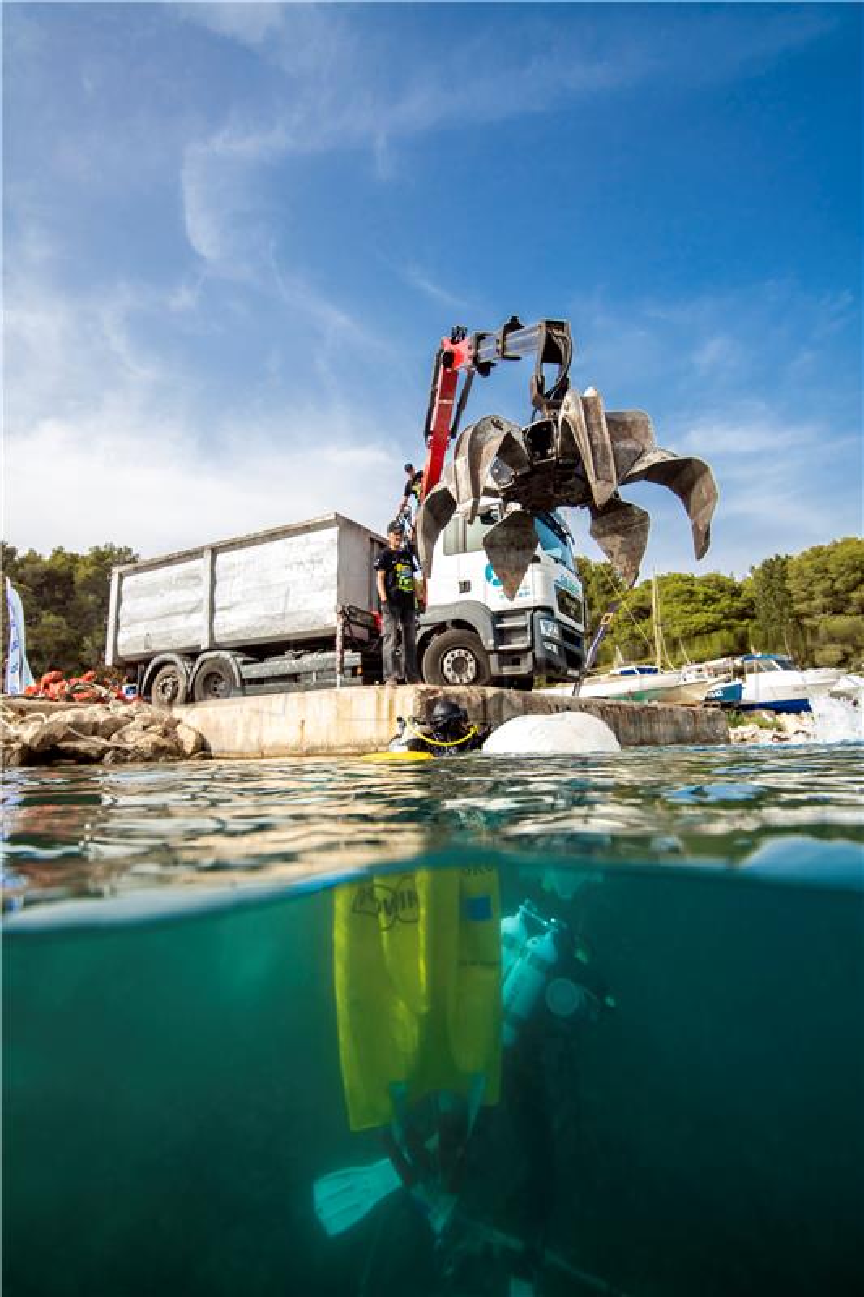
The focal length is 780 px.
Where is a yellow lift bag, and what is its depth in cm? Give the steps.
Position in the image: (419, 989)
Endpoints: (393, 1119), (428, 869)
Size in the image = √((428 − 393)² + (1119 − 869)²) = 252 px
Physical size ≈ 78.1 cm
Depth = focal length × physical size ÷ size in the image = 780 × 78.1 ÷ 252 = 241.7 cm
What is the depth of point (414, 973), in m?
2.43
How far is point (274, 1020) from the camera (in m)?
2.46
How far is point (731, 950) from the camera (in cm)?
265.4
